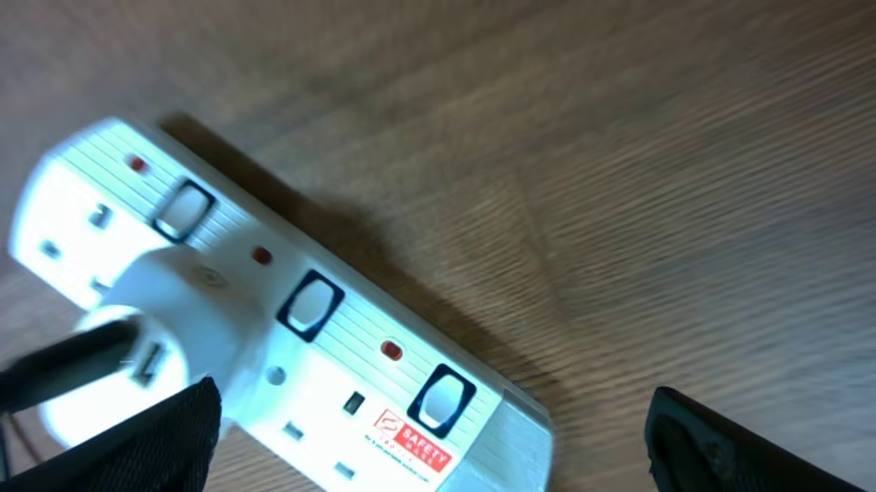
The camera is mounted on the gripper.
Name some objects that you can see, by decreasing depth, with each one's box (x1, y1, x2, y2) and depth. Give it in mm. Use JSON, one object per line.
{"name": "white power strip", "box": [10, 119, 553, 491], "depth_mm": 146}
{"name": "white plug", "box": [41, 245, 268, 446], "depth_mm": 116}

